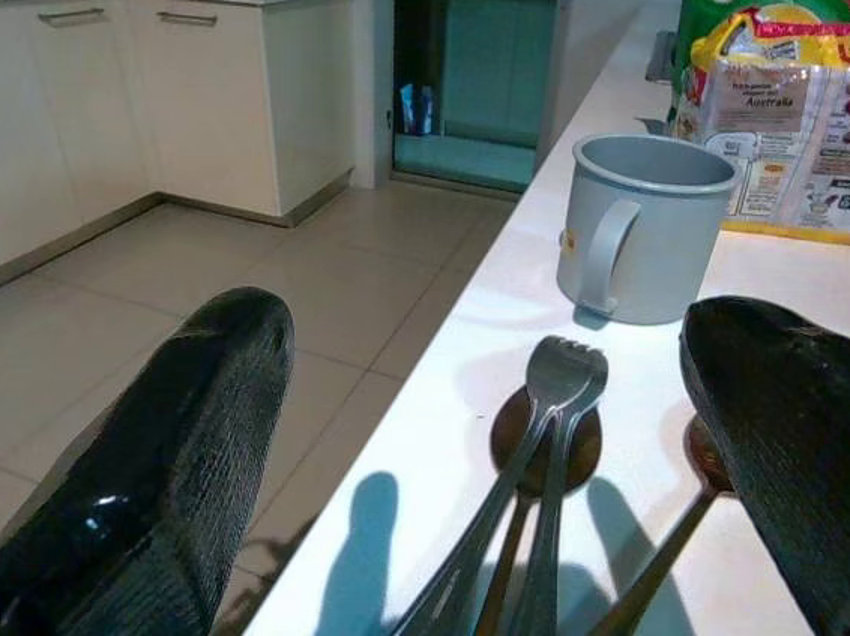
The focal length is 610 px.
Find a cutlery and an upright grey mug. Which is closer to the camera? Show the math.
Cutlery: pixel (547, 519), depth ≈ 20.6 cm
Upright grey mug: pixel (639, 224), depth ≈ 28.1 cm
Compare the depths: 20.6 < 28.1
Closer: cutlery
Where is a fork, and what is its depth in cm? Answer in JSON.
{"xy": [538, 434], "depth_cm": 22.9}
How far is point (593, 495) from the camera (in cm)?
21.9
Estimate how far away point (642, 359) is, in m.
0.29
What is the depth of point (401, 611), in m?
0.18
